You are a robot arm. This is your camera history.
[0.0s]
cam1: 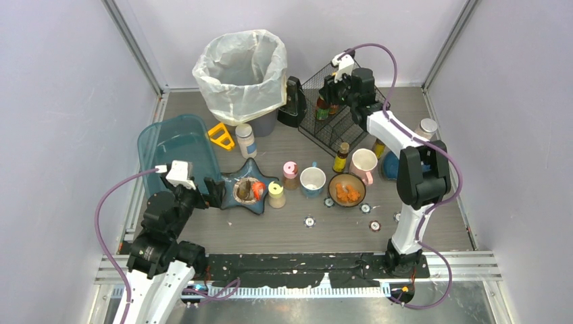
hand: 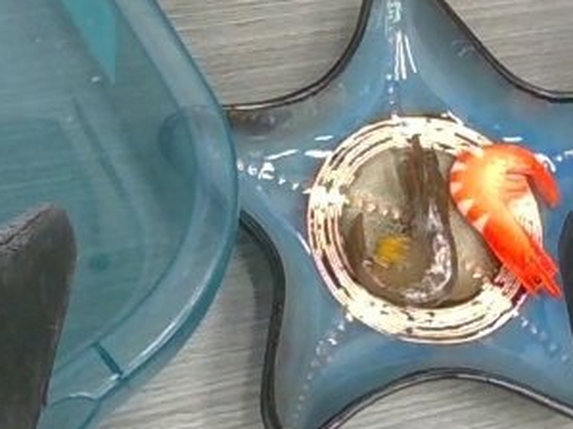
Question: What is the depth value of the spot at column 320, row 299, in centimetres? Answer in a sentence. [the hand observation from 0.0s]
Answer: The camera sees the spot at column 320, row 299 at a depth of 34.7 centimeters.

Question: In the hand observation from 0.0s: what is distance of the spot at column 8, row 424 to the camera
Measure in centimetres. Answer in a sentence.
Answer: Measured from the camera, the spot at column 8, row 424 is 12.3 centimeters away.

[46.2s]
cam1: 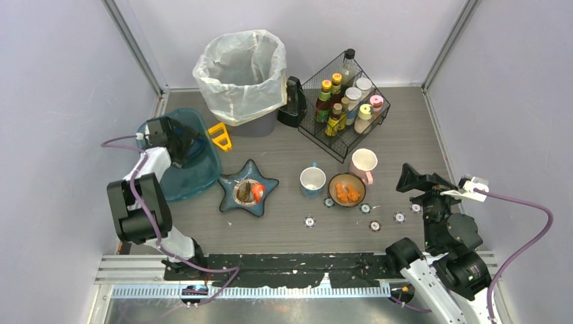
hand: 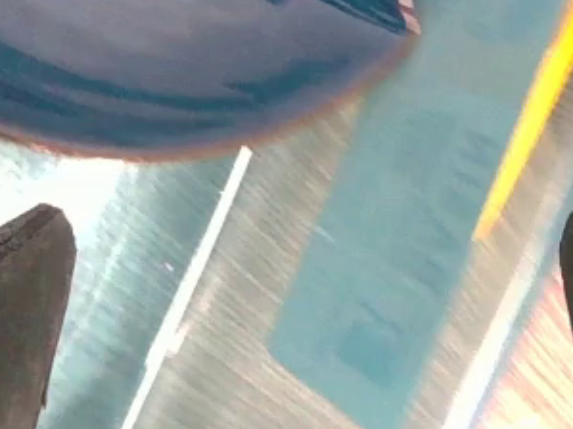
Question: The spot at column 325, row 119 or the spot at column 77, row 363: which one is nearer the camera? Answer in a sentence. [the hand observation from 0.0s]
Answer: Of the spot at column 325, row 119 and the spot at column 77, row 363, the lower depth value goes to the spot at column 77, row 363.

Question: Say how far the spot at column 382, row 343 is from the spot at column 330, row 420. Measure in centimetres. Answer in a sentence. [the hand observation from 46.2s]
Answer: Going straight from the spot at column 382, row 343 to the spot at column 330, row 420 covers 10.6 centimeters.

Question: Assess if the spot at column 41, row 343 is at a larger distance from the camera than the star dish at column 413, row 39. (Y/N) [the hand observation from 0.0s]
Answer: N

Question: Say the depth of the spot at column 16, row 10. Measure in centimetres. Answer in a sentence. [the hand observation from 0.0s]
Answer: From where the picture was taken, the spot at column 16, row 10 is about 39.6 centimeters away.

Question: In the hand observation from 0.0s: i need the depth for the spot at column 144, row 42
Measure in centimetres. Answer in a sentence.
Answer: The spot at column 144, row 42 is at a depth of 30.6 centimeters.

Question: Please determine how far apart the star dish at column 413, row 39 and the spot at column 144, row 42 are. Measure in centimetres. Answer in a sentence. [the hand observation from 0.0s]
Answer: distance from the star dish at column 413, row 39 to the spot at column 144, row 42 is roughly 13.2 centimeters

